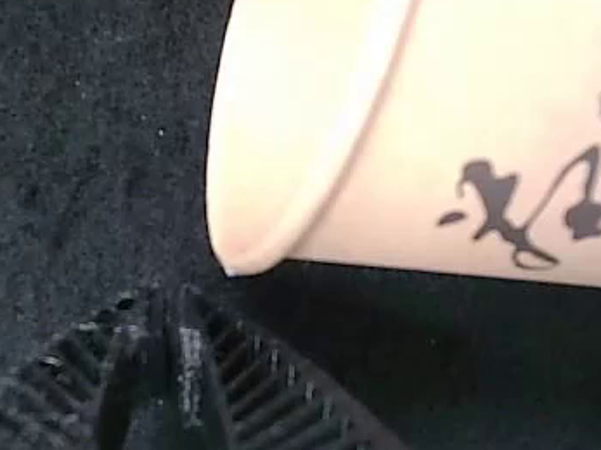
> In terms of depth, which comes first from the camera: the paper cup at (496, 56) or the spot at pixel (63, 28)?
paper cup at (496, 56)
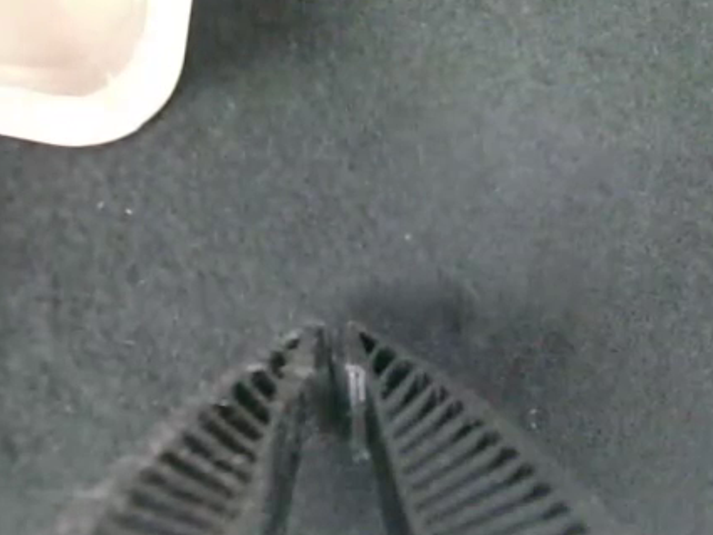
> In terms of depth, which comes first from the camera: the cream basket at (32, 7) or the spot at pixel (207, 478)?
spot at pixel (207, 478)
